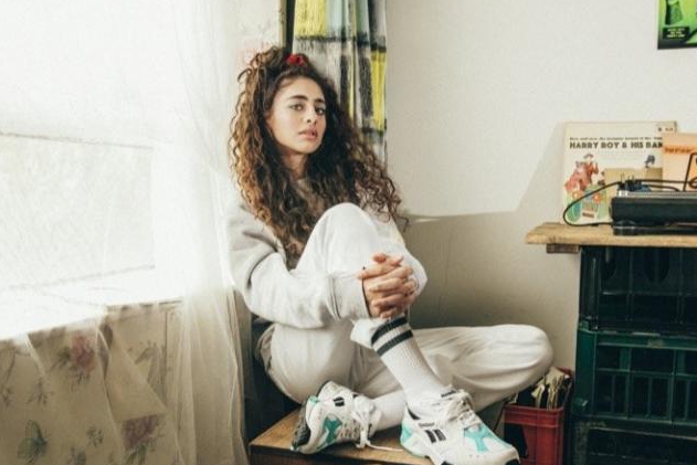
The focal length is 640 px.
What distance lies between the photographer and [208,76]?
1229 millimetres

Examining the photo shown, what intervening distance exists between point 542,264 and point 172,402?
1256mm

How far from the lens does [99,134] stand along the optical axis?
1.01 metres

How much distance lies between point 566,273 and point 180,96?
4.24 feet

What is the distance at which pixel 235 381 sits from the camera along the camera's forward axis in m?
1.27

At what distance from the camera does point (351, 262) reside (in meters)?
1.31

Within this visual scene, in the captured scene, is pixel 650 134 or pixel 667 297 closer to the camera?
pixel 667 297

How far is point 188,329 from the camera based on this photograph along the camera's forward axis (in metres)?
1.16

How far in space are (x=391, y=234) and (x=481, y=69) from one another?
641mm

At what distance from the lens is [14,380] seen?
863 mm

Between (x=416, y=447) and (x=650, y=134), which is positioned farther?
(x=650, y=134)

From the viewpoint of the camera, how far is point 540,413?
5.26 feet

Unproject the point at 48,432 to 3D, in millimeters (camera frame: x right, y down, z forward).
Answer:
(-426, 284, 905)

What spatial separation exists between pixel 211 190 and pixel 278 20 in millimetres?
636

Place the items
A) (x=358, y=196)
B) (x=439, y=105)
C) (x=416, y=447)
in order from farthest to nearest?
(x=439, y=105) > (x=358, y=196) > (x=416, y=447)

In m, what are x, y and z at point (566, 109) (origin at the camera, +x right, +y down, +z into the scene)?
(0.65, -0.36, 1.93)

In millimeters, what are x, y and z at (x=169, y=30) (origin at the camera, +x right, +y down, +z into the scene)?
(-306, -345, 1120)

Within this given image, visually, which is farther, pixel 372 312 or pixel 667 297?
pixel 667 297

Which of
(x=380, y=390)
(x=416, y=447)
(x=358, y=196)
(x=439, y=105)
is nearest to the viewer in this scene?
(x=416, y=447)

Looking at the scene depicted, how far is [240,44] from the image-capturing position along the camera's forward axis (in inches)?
56.7

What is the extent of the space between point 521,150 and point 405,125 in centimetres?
37

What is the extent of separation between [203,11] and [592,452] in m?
1.29

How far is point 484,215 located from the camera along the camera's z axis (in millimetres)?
2030
